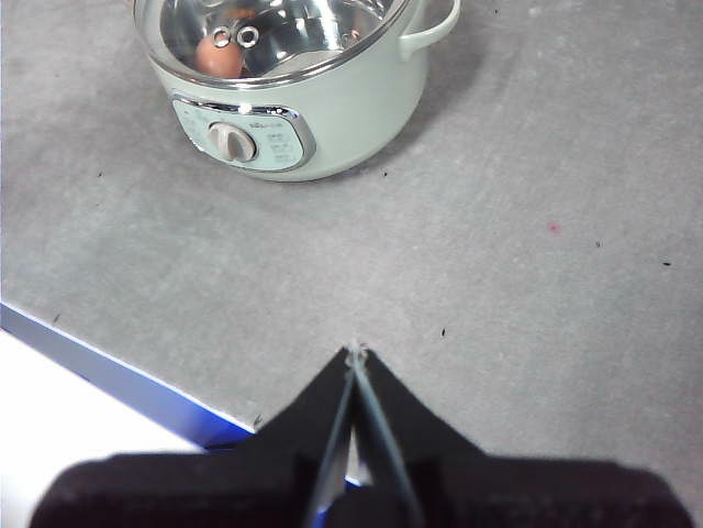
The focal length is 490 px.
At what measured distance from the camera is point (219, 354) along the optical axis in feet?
1.346

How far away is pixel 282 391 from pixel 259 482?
13.74 inches

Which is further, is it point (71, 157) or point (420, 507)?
point (71, 157)

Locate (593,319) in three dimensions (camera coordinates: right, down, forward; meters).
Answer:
(0.178, 0.044, 0.380)

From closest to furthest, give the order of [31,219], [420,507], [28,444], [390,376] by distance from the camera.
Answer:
1. [420,507]
2. [390,376]
3. [28,444]
4. [31,219]

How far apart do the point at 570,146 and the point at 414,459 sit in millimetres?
439

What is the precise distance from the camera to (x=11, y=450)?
39.5 centimetres

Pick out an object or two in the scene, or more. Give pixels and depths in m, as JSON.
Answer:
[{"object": "pot", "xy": [291, 83], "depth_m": 0.356}]

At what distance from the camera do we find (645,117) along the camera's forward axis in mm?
453

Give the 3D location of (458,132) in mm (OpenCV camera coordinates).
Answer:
(94, -125, 476)

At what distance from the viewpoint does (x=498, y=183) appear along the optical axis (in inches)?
17.52

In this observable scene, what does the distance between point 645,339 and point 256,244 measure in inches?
12.80

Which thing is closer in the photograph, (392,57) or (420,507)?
(420,507)

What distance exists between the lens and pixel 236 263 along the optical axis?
0.446 m

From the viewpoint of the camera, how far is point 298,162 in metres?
0.410

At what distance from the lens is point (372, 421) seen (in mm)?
98

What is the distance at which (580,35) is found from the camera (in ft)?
1.661

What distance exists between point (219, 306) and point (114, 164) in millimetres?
210
